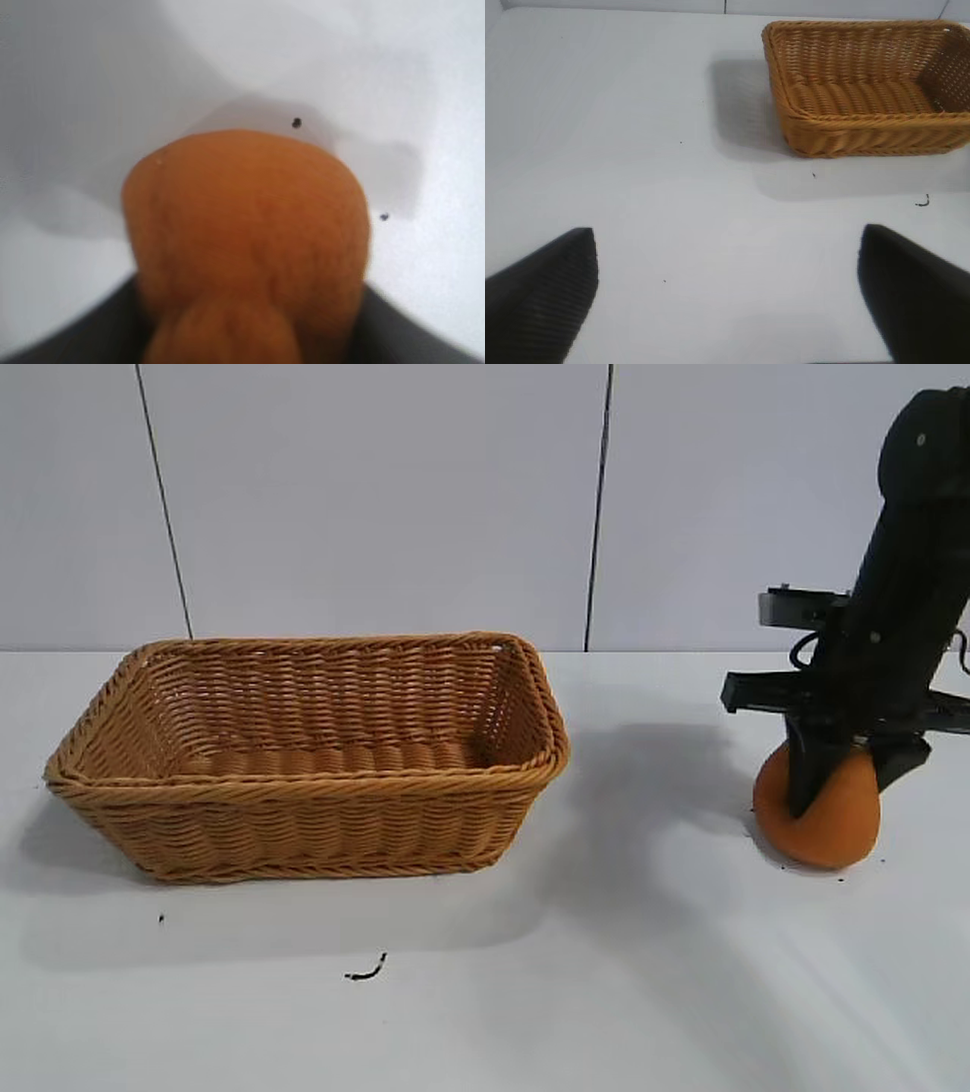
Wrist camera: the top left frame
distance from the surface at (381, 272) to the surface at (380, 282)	6mm.
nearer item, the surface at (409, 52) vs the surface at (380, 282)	The surface at (409, 52).
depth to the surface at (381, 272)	176mm.
